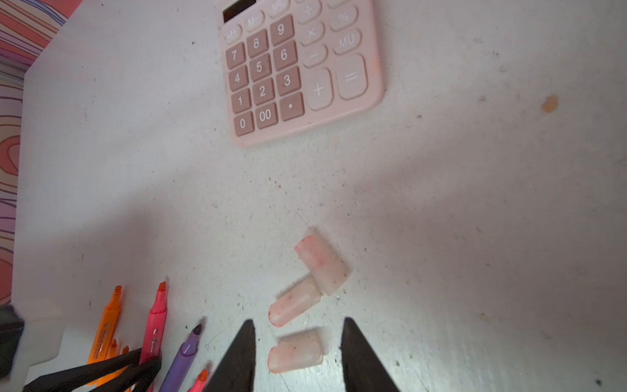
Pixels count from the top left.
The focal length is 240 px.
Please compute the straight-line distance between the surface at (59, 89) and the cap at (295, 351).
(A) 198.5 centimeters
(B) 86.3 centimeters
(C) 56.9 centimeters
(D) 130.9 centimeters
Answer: (C) 56.9 centimeters
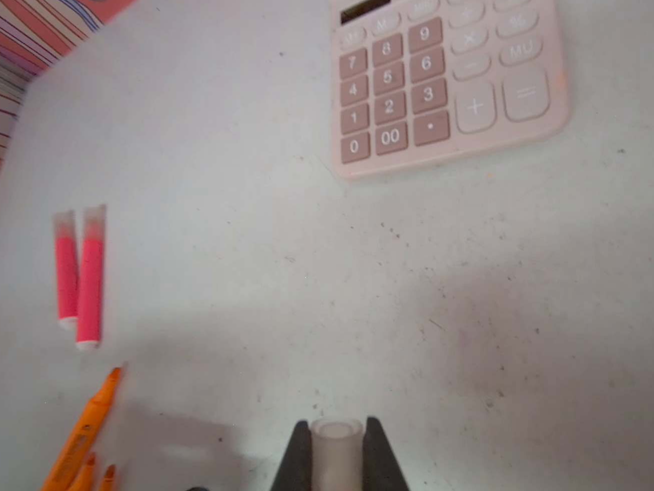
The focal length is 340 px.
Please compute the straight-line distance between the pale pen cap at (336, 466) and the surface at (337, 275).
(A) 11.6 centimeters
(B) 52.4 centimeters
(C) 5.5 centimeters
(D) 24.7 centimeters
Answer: (A) 11.6 centimeters
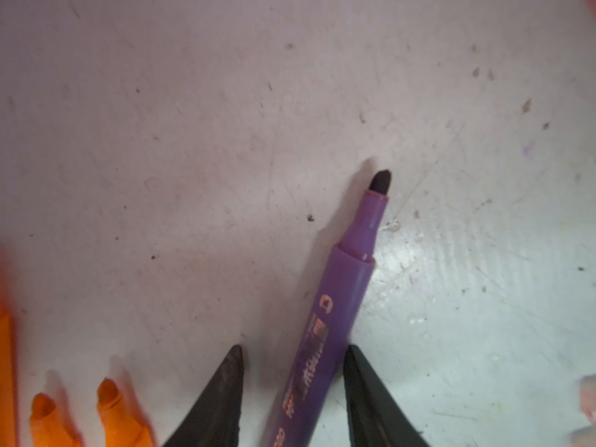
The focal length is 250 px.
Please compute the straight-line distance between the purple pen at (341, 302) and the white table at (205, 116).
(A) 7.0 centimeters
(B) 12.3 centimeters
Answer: (A) 7.0 centimeters
